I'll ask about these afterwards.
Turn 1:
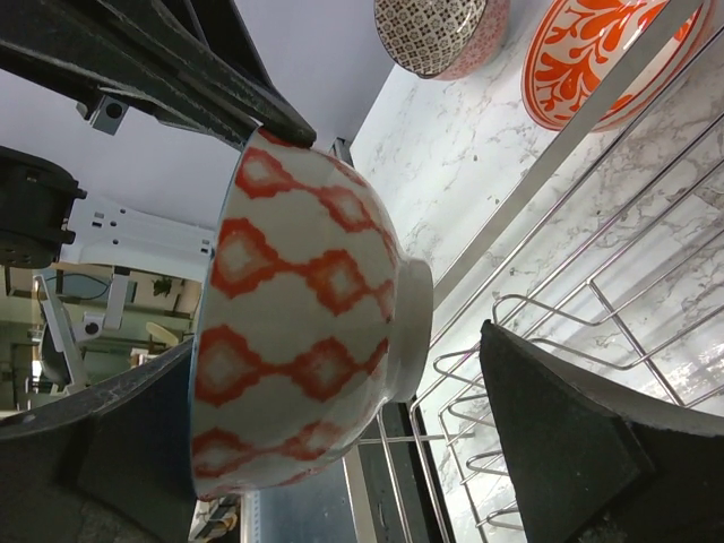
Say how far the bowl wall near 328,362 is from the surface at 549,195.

303 mm

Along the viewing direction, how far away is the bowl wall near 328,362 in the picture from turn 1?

100 mm

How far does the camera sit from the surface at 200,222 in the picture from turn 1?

879 mm

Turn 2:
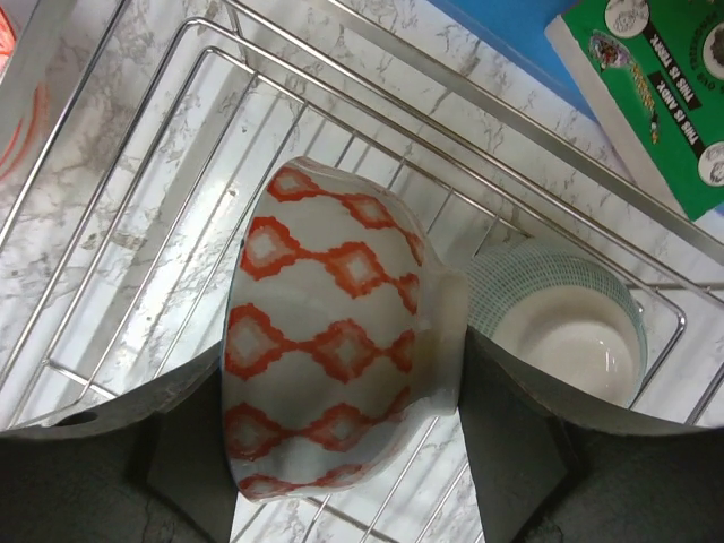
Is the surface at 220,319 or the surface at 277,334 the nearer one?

the surface at 277,334

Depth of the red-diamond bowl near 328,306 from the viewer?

104 mm

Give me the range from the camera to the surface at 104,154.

255 mm

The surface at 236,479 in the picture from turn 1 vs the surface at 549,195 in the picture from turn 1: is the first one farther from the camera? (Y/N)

N

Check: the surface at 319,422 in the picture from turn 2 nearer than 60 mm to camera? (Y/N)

N

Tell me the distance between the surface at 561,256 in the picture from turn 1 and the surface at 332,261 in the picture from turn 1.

272 mm

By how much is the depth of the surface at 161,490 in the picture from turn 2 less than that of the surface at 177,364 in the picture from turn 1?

33 mm

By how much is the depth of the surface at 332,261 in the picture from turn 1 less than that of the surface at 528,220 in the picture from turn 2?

162 mm

